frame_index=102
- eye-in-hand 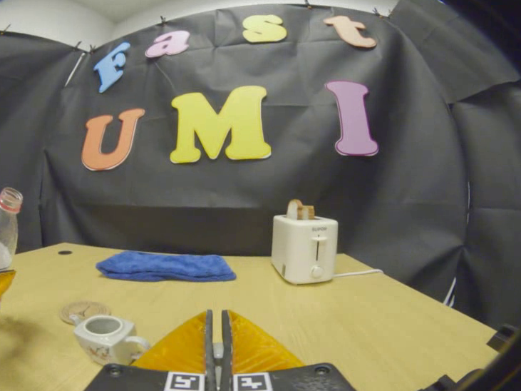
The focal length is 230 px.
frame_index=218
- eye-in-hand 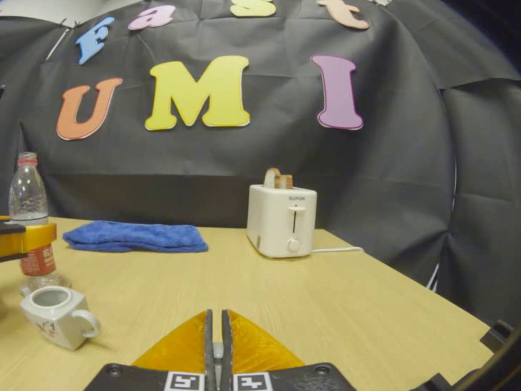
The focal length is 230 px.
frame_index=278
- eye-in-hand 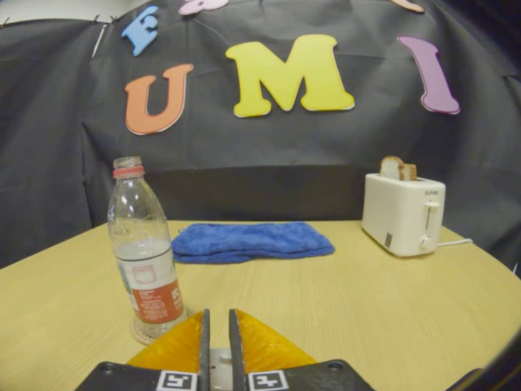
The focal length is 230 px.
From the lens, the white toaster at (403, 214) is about 39.7 cm away.
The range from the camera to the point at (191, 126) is 75.2 cm.
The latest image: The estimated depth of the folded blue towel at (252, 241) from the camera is 48.6 cm.
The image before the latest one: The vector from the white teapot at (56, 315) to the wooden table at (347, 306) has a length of 36.4 cm.
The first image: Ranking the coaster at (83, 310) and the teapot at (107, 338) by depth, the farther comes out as the coaster.
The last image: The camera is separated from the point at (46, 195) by 62.2 cm.
